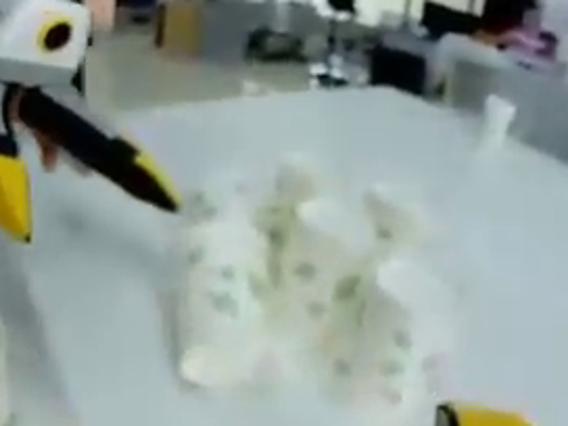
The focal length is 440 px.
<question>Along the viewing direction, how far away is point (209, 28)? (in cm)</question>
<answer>474.1 cm</answer>
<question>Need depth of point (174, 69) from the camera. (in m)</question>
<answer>4.489 m</answer>
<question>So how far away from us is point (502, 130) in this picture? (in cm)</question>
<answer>81.3 cm</answer>
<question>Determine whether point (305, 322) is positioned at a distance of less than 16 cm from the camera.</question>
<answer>no</answer>
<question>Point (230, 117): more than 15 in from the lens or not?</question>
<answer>yes</answer>
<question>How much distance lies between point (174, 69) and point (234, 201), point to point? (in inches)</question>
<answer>180.3 in</answer>
